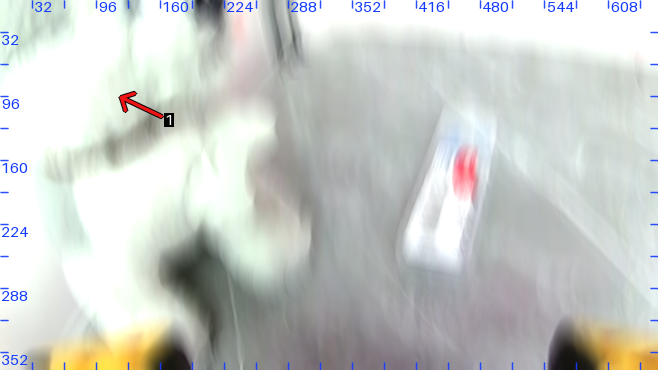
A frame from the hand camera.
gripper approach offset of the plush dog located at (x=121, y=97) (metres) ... 0.06
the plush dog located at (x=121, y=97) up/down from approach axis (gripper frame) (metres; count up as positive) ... 0.04
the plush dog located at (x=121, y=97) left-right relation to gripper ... left
